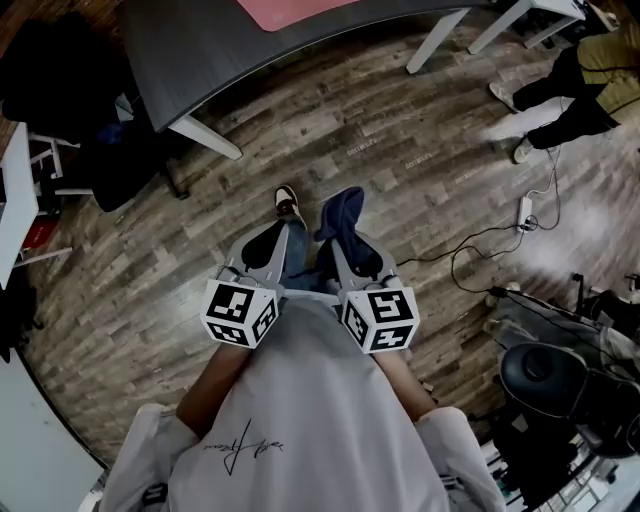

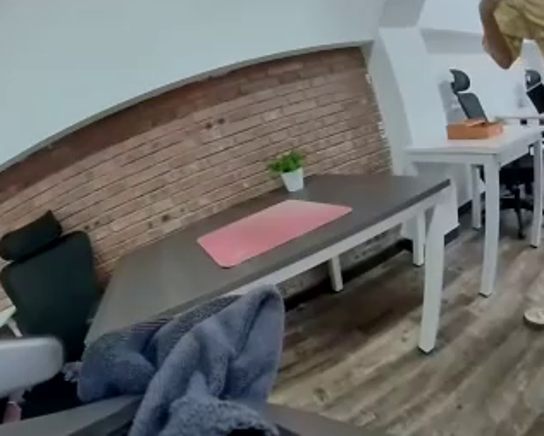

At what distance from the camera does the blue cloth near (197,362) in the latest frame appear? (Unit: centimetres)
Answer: 9.4
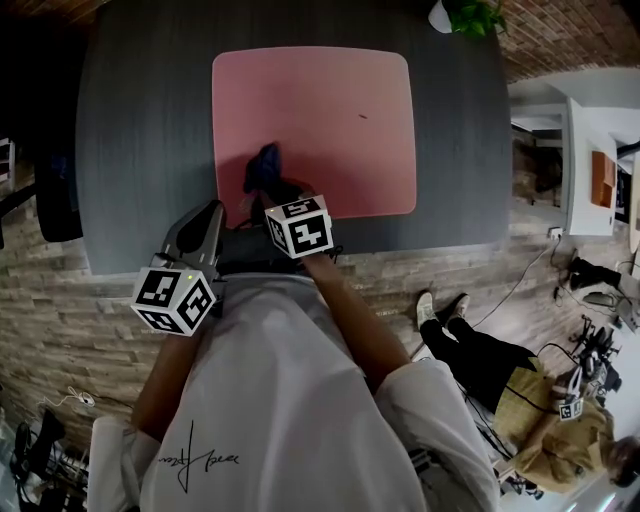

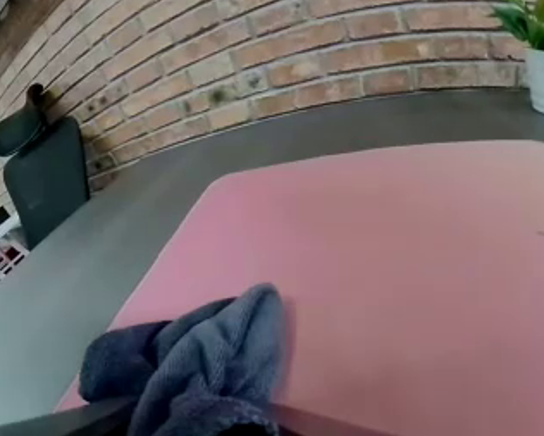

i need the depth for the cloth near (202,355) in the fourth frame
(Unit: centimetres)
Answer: 9.5
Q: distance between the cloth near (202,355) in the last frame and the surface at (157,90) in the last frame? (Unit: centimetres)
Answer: 71.0
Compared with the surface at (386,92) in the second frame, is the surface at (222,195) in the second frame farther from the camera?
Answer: No.
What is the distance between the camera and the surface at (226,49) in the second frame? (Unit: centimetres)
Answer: 116.0
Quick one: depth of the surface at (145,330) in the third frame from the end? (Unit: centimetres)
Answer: 10.4
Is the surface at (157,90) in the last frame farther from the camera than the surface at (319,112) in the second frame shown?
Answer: No.
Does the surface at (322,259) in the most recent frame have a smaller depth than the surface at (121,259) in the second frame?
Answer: Yes.
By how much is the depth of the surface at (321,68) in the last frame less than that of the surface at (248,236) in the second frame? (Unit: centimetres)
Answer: 30.4
